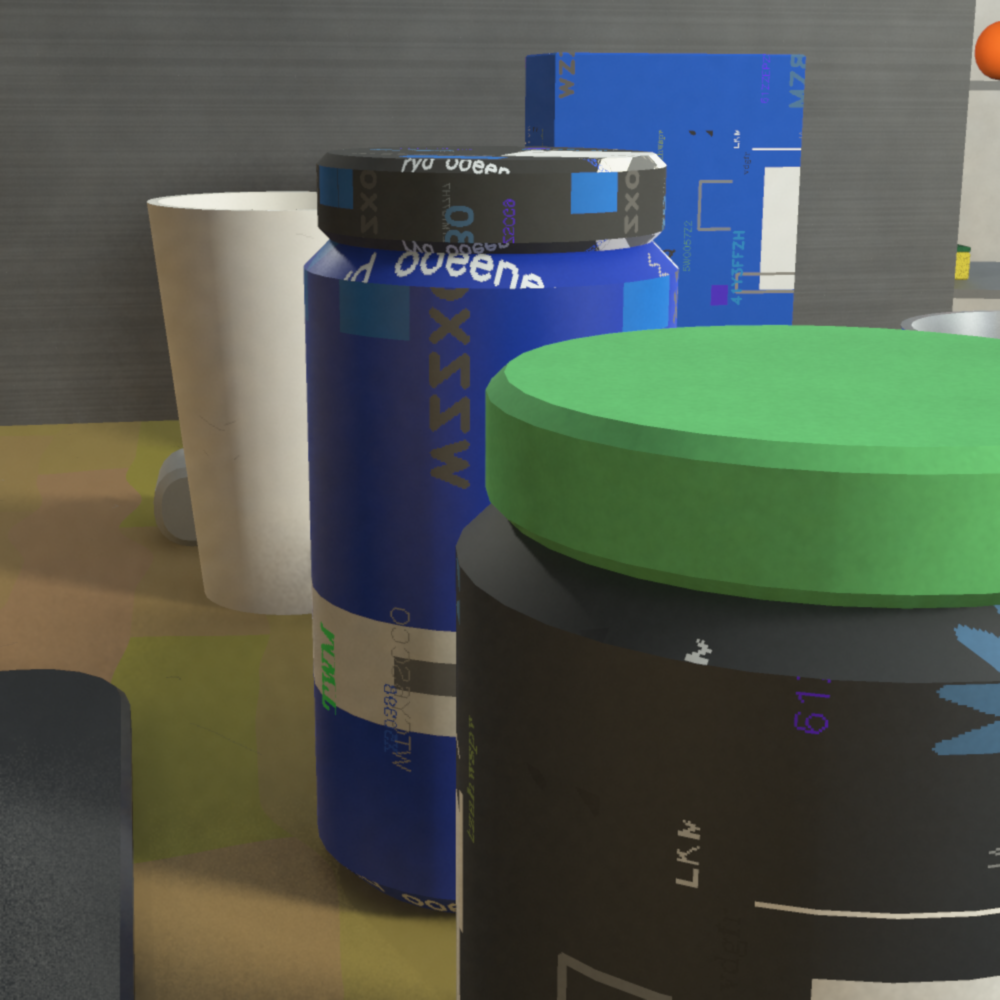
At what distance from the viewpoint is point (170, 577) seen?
1.609ft

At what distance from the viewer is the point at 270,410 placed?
17.15 inches

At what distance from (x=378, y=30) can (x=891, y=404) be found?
0.680 metres

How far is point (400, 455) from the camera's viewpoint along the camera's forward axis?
0.880ft

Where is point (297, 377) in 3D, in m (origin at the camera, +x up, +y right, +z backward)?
(0.033, -0.055, -0.433)

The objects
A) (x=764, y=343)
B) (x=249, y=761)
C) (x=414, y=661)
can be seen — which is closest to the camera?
(x=764, y=343)

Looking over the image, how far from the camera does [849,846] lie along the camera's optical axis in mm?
145

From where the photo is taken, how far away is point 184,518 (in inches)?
20.38

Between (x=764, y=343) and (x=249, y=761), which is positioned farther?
(x=249, y=761)

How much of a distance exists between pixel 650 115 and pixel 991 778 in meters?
0.506

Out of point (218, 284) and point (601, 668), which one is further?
point (218, 284)

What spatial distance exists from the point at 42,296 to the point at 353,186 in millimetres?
568

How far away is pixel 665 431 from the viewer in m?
0.147

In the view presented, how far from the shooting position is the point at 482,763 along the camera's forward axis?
17.0 cm

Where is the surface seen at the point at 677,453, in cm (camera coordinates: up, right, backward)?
(0.4, 1.6, -14.5)

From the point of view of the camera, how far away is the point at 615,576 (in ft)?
0.506

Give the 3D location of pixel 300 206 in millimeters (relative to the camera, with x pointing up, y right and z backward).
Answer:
(89, -61, -487)

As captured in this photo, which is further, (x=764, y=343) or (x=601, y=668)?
(x=764, y=343)

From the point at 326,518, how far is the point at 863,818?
156 mm

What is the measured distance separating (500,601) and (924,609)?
0.138 feet

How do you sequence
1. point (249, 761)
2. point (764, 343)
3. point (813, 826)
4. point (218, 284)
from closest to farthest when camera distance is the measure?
point (813, 826) < point (764, 343) < point (249, 761) < point (218, 284)

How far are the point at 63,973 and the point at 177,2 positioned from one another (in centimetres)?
61.2

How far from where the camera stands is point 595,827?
0.155 meters
